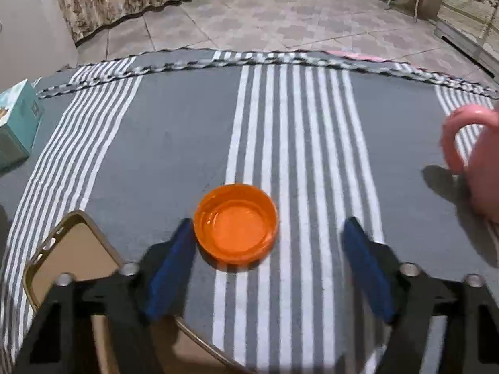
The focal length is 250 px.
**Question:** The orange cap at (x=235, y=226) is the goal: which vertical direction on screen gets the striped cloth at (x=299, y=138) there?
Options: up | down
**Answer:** down

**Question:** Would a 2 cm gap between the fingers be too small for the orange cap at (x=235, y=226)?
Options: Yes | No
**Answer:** Yes

